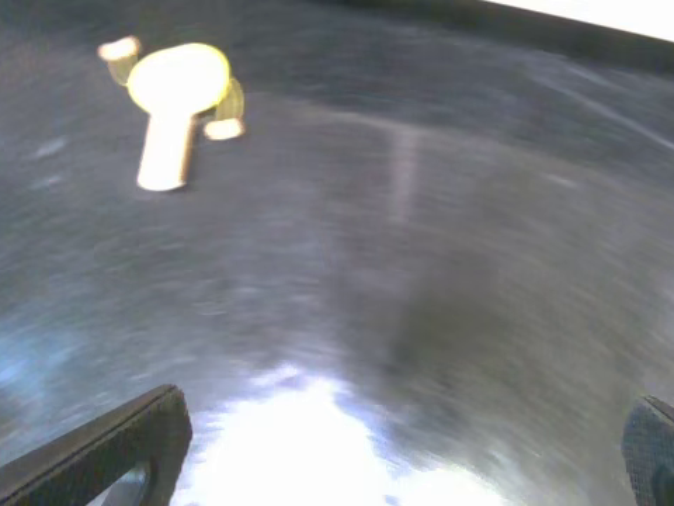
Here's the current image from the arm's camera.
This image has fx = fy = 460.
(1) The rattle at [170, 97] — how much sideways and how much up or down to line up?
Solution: 16.4 cm left, 2.2 cm up.
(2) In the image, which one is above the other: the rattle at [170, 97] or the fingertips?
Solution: The rattle at [170, 97].
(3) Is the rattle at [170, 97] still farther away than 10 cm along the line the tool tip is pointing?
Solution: Yes.
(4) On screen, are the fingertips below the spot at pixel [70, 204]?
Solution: Yes.
